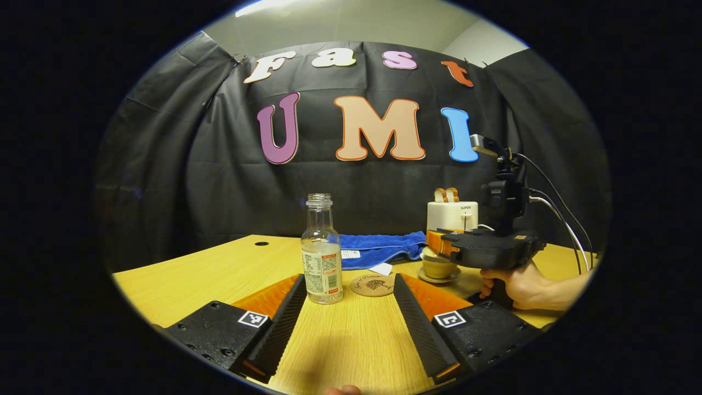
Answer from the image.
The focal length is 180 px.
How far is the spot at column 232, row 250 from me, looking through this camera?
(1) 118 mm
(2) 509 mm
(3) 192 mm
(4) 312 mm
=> (2) 509 mm
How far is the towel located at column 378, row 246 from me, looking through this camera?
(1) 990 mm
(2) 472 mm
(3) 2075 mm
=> (2) 472 mm
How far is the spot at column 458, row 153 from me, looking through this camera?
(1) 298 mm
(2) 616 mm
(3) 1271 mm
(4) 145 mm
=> (2) 616 mm
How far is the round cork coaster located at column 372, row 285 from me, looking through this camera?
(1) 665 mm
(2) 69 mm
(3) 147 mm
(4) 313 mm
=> (4) 313 mm
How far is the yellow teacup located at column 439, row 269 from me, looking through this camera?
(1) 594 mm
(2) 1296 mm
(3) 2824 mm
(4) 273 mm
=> (4) 273 mm
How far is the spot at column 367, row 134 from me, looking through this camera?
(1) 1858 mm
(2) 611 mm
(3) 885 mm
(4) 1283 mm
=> (2) 611 mm
